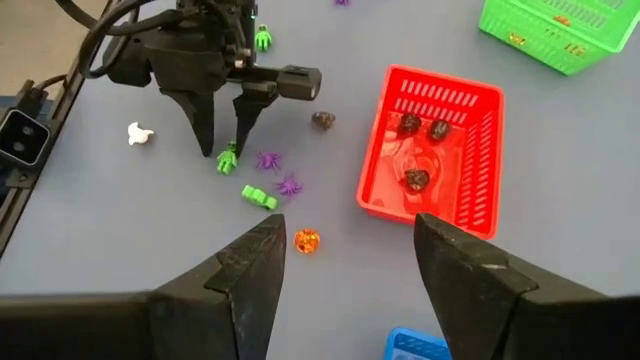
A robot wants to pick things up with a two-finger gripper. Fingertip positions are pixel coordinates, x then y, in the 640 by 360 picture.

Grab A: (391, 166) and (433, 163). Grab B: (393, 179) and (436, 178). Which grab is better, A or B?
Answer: B

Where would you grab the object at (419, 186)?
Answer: [[413, 164], [416, 201]]

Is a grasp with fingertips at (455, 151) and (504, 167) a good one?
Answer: Yes

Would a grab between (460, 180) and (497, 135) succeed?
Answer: No

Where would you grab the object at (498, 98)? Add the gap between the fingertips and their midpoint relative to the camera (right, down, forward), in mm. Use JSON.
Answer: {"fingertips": [[447, 163], [511, 151]], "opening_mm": 67, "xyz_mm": [156, -20, 313]}

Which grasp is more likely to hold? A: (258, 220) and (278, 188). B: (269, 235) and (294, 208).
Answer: A

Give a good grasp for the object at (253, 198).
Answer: [[253, 215], [269, 186]]

